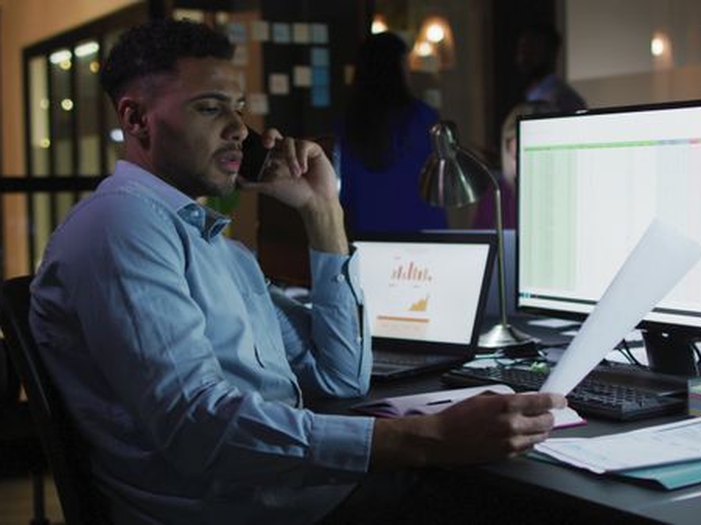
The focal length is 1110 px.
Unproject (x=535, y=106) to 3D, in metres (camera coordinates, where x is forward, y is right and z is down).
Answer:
(3.55, 0.59, -0.50)

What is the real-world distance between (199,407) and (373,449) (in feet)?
0.69

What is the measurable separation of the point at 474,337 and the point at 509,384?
31cm

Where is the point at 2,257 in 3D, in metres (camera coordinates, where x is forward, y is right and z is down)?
(4.33, -1.34, -0.02)

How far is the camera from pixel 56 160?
434 centimetres

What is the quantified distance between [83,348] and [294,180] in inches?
23.3

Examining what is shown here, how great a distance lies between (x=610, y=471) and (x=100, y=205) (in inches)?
28.2

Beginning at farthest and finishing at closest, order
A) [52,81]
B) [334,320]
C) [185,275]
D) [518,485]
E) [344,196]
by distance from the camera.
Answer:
[52,81] → [344,196] → [334,320] → [185,275] → [518,485]

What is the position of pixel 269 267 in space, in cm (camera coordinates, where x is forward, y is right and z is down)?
(264, -19, 1)

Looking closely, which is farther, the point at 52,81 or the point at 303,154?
the point at 52,81

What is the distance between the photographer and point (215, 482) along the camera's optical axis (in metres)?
1.42

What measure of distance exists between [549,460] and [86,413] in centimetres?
59

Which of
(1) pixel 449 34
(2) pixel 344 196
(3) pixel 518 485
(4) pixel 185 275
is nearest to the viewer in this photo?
(3) pixel 518 485

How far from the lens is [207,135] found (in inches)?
63.0

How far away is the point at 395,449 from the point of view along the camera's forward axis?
4.33 feet

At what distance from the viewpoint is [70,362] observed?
57.2 inches

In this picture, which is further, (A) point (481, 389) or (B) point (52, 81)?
(B) point (52, 81)

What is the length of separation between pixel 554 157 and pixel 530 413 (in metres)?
0.74

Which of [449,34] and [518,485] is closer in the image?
[518,485]

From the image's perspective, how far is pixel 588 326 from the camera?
4.30 feet

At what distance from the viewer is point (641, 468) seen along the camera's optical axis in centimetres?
121

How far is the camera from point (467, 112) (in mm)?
5507

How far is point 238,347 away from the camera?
1525 mm
